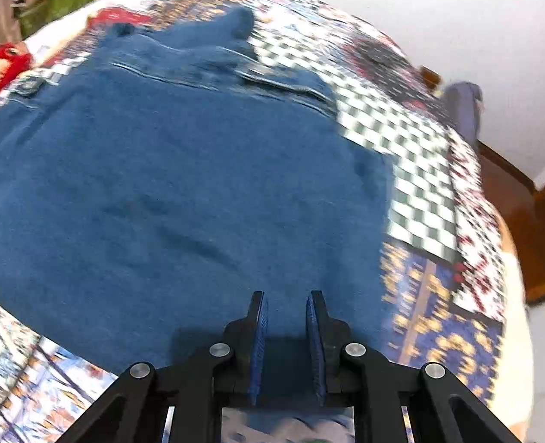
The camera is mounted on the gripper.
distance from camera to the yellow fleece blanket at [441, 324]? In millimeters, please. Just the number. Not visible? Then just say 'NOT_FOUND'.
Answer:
NOT_FOUND
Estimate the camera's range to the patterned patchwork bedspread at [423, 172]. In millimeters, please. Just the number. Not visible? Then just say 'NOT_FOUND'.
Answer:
229
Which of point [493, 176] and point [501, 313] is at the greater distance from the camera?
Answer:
point [493, 176]
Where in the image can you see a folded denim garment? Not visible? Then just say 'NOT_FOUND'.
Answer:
[164, 180]
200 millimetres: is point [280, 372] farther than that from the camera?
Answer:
No
